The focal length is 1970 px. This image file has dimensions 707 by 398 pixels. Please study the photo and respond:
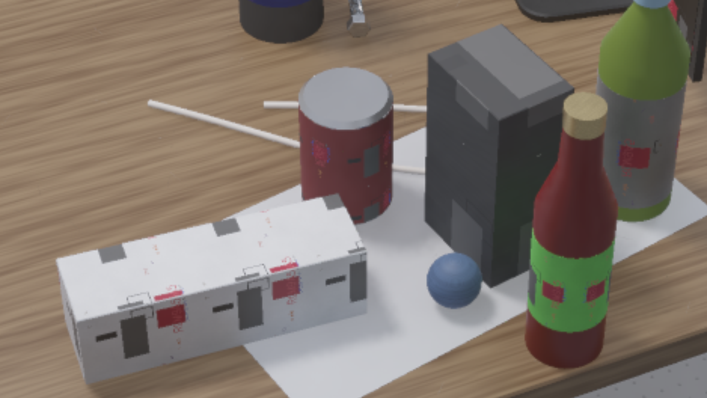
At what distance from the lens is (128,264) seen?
4.780ft

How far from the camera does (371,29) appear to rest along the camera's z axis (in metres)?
1.772

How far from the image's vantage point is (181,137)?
65.54 inches

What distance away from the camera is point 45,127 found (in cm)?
167.6

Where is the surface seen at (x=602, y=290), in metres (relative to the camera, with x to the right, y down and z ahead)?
(0.180, 0.066, 1.423)

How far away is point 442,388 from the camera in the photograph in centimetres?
145.5

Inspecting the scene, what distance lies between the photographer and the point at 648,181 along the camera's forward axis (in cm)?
155.5

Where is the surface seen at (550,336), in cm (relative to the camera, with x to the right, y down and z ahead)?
(14.5, 10.2, 144.9)

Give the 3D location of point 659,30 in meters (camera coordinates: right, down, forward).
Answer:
(0.230, -0.127, 1.473)

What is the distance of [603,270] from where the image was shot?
4.623 ft

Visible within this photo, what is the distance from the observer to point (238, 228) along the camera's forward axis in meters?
1.484

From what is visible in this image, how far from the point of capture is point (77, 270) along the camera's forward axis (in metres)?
1.453

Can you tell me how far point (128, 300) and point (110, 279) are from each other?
0.026m
